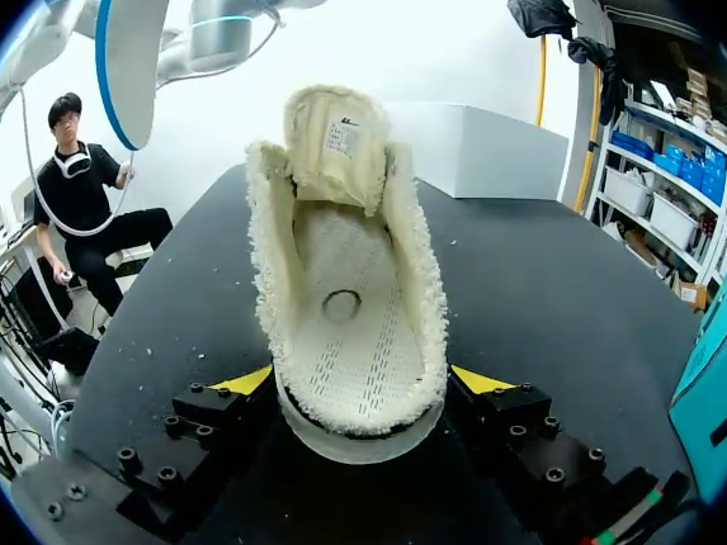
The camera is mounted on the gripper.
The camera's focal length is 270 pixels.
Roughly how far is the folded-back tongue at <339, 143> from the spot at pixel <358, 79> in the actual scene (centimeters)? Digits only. 145
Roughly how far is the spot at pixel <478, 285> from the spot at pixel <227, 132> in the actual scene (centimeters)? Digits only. 157
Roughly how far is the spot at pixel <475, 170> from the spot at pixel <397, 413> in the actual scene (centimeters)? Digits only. 38
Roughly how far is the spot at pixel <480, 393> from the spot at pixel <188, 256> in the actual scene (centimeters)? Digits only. 26
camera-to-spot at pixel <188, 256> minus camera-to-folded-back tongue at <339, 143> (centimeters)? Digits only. 6
